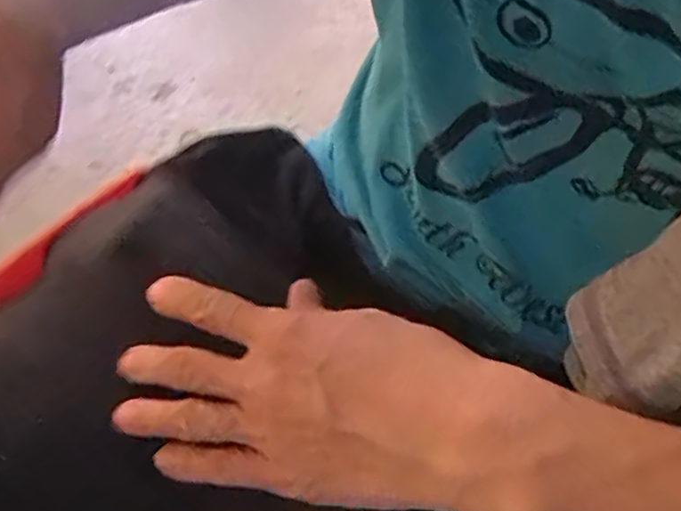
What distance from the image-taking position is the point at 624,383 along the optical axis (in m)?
0.267

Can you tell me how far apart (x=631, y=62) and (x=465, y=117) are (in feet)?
0.271

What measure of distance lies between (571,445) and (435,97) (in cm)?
17.1

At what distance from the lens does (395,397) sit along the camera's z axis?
0.245m

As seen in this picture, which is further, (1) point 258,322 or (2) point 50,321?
(2) point 50,321

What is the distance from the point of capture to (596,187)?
1.042 feet

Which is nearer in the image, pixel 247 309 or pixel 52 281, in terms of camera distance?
pixel 247 309

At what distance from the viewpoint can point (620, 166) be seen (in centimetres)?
30.4

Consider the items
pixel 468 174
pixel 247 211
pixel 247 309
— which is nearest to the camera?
pixel 247 309

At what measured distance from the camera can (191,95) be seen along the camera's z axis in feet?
3.493

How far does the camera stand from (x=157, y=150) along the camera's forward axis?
3.378 ft

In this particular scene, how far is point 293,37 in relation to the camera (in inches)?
45.37

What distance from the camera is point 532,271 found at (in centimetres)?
34.8

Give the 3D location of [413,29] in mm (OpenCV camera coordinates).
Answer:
(32, -103, 307)

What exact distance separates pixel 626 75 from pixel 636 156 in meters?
0.050

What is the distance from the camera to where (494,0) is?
0.270 m

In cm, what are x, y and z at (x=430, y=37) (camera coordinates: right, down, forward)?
(3.9, -9.8, 30.3)

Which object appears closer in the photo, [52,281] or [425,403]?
[425,403]

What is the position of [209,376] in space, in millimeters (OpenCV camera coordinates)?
(-57, 52, 277)

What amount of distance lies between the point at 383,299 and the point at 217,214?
0.128 meters

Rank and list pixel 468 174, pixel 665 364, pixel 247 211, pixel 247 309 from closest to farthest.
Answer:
pixel 665 364 → pixel 247 309 → pixel 468 174 → pixel 247 211

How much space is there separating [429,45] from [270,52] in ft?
2.880

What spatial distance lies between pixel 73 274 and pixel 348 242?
0.181 meters
